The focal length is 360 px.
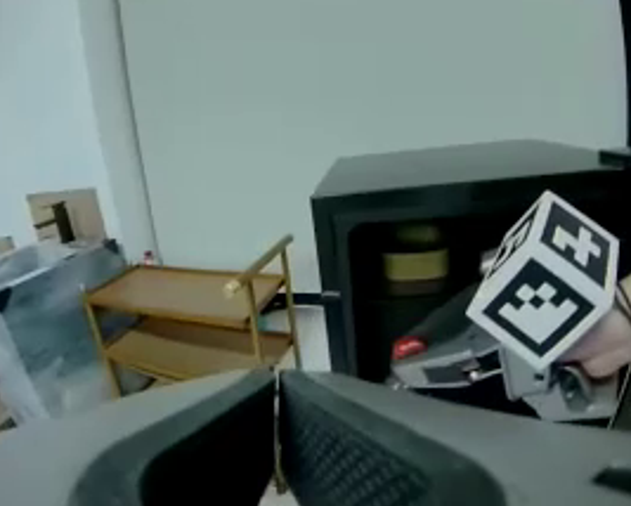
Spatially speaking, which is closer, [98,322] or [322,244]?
[322,244]

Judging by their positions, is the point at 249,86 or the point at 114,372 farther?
the point at 114,372

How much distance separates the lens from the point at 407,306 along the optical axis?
495 millimetres

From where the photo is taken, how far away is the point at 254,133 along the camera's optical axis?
1174 mm

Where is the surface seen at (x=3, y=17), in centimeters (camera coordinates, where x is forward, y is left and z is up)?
(110.2, 148.9, 108.1)

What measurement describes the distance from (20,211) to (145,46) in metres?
1.156

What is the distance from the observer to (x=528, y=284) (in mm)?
213

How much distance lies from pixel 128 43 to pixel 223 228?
0.859 metres

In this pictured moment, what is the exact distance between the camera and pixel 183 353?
1184 mm

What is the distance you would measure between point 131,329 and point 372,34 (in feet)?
4.535

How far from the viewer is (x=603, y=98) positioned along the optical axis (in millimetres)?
840

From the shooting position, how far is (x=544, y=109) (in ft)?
2.966

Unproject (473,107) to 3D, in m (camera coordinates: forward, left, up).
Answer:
(0.957, -0.472, 0.410)

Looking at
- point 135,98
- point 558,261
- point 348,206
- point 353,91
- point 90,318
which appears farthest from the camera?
point 135,98

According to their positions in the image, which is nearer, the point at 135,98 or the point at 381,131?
the point at 381,131

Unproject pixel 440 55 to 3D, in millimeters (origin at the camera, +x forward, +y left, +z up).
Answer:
(922, -378, 560)

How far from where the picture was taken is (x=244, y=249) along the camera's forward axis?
1.367m

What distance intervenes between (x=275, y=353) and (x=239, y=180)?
615 mm

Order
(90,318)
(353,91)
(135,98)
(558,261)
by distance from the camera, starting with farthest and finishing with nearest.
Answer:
(135,98) > (90,318) > (353,91) > (558,261)

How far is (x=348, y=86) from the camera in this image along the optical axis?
3.375 feet

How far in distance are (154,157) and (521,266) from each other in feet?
4.653

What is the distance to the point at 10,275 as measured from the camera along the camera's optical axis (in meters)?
1.195

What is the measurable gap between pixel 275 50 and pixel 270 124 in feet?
0.810
